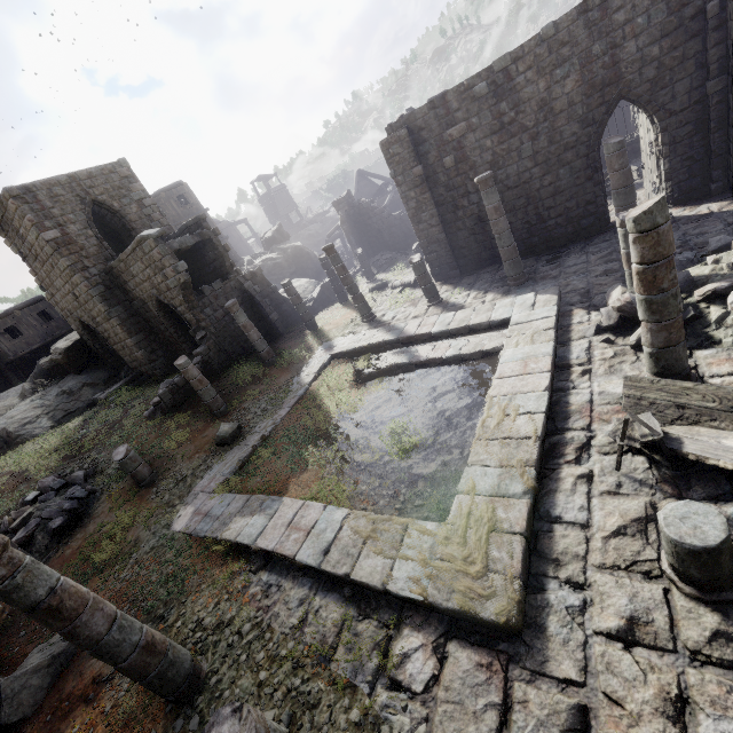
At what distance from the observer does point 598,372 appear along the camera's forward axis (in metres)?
7.72

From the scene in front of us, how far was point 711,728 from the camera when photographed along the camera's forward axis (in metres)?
3.39

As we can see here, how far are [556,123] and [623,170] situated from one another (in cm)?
380

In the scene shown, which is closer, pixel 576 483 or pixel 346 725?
pixel 346 725

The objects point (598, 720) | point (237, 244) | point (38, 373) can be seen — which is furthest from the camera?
point (237, 244)

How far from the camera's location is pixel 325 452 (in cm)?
1005

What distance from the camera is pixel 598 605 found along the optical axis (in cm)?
455

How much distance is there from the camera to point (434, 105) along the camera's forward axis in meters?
13.8

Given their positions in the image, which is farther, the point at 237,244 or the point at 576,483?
the point at 237,244

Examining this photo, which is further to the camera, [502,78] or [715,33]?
[502,78]

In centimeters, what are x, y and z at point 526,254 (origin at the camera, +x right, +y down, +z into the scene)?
(678, -474, 1556)

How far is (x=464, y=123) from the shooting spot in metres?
13.6

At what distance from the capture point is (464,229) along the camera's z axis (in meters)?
16.0

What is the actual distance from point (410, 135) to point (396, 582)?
15.3 metres

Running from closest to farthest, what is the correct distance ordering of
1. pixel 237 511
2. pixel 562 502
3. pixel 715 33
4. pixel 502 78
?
pixel 562 502 → pixel 237 511 → pixel 715 33 → pixel 502 78

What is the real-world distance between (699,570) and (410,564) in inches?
139

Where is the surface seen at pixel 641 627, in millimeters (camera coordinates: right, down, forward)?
(3147, 2977, 4188)

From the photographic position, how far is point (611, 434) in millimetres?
5641

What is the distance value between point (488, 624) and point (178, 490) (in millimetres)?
10124

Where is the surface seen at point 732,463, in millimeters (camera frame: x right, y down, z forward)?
(4446, 1176, 4453)

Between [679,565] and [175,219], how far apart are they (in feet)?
129

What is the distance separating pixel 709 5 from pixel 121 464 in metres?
21.2

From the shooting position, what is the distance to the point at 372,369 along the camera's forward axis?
534 inches
